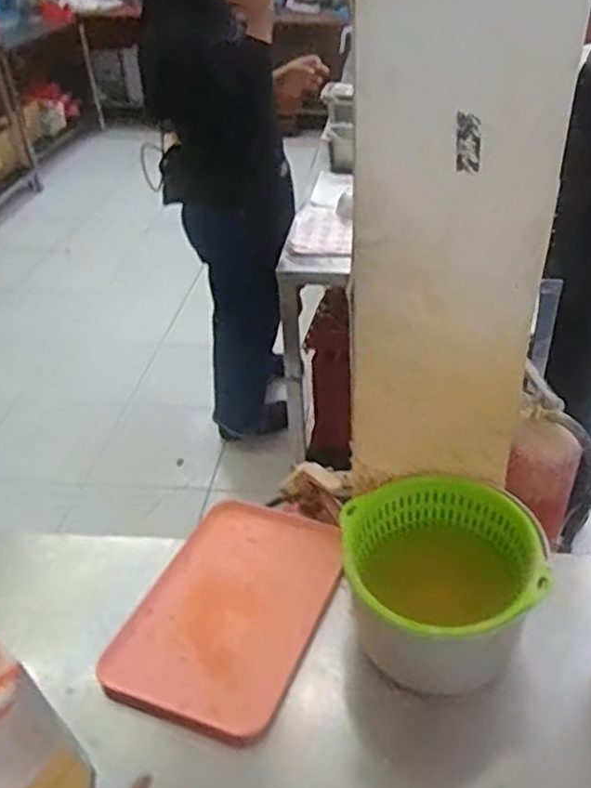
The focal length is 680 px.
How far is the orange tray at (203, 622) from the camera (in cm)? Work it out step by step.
Endpoints: (274, 508), (172, 721)
True span ~ 29.7 cm
Span in the image = sqrt((274 - 172)**2 + (721 - 508)**2) = 236 px
Distance from the camera = focal length * true span / span in the image = 680 * 29.7 / 236 = 85.6 cm
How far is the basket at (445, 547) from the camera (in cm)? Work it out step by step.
Endpoints: (343, 556), (548, 556)
True span ~ 24.3 cm
Span in the image = 548 - 343 = 205 px
Distance from the camera = focal length * true span / span in the image = 680 * 24.3 / 205 = 80.6 cm
